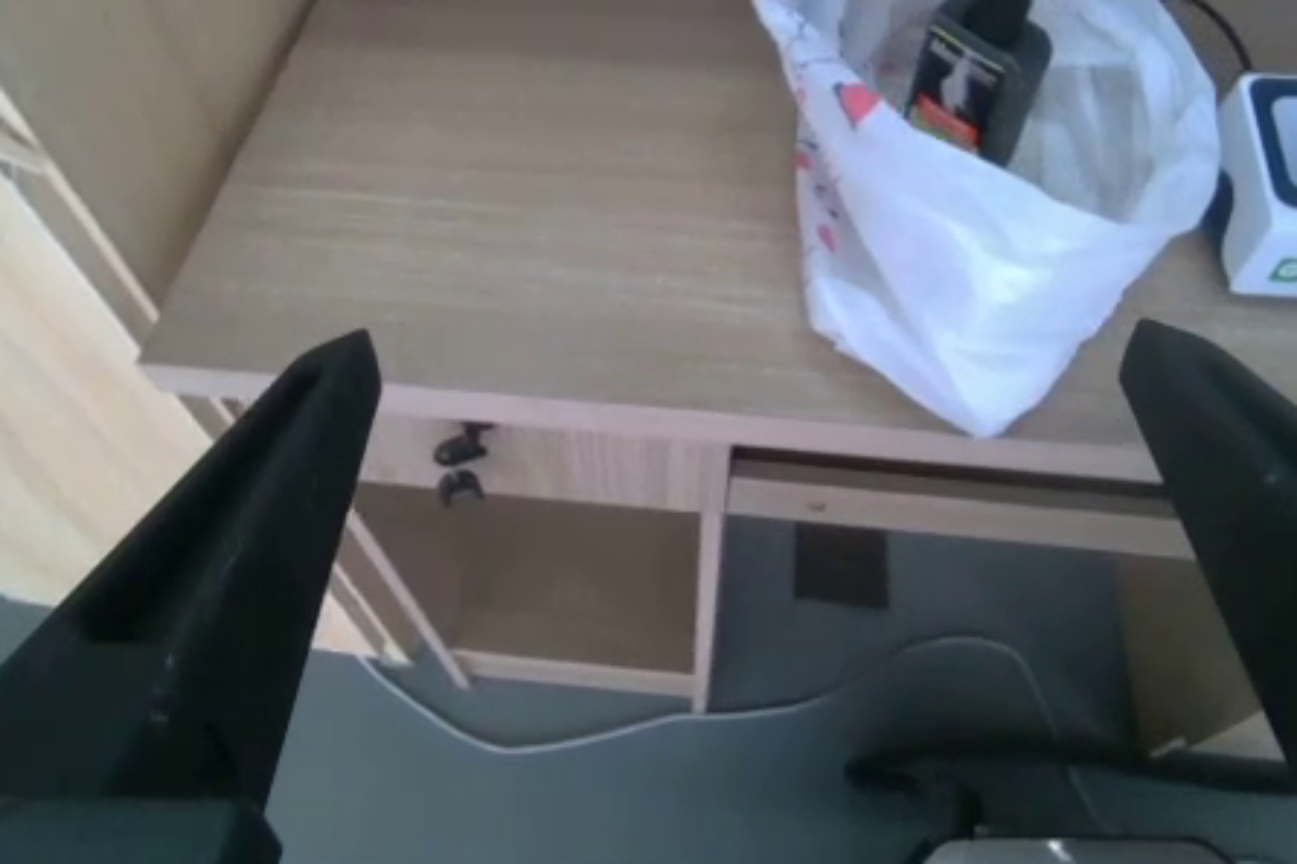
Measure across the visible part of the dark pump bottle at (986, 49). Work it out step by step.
Real size ≈ 6.4 cm
Edges: (927, 31), (1043, 68)
Size in the image = √((1043 − 927)² + (68 − 31)²) = 122 px
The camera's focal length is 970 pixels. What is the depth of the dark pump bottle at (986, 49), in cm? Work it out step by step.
Depth = focal length × real size ÷ size in the image = 970 × 6.4 ÷ 122 = 50.9 cm
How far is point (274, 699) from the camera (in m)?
0.100
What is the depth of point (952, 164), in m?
0.428
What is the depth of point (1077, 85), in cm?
59.3
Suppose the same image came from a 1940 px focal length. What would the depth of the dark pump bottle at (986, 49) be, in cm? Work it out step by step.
Depth = focal length × real size ÷ size in the image = 1940 × 6.4 ÷ 122 = 101.8 cm
